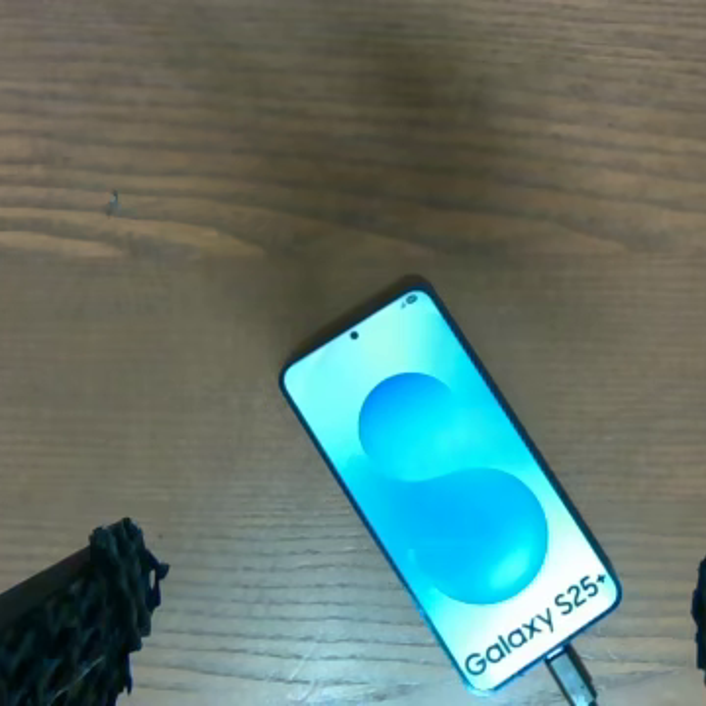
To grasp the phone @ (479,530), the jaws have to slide right.
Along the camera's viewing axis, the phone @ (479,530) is twenty-six centimetres out.
